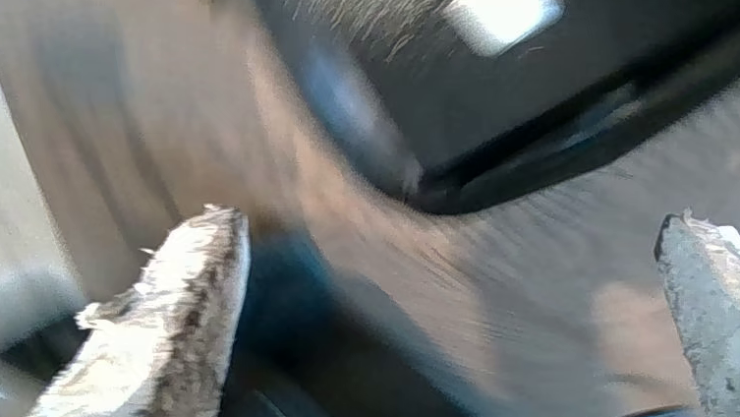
**Question:** Give me the difference in range between pixel (196, 114) and pixel (587, 287), the first being farther. Answer in millimeters.
**Answer:** 122

**Question:** Are the camera and pixel (613, 352) separated by more than 320 mm? Write 1 for yes and 0 for no.
**Answer:** 1

**Question:** distance from camera to pixel (288, 412)? Answer in millimeters.
**Answer:** 376

**Question:** Next, the distance between pixel (613, 352) and pixel (71, 92). Answer in millimeters.
**Answer:** 535

**Question:** Work out whether pixel (71, 92) or pixel (462, 358) is the more distant one.
**Answer:** pixel (71, 92)

**Question:** Along the viewing direction, how far away is pixel (135, 106)? Answer in millimeters.
**Answer:** 585

**Question:** Let me check the distance from pixel (587, 287) to pixel (196, 114). Answer in millimeters.
**Answer:** 345

